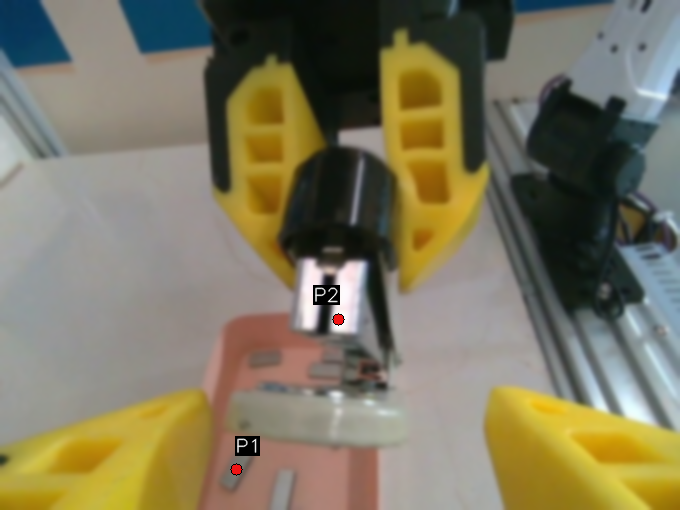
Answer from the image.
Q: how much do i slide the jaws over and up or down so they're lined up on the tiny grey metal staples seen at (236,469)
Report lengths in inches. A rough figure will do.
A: Jog 3 inches left and 8 inches down.
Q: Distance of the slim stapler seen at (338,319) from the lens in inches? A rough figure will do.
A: The slim stapler seen at (338,319) sits about 3 inches away.
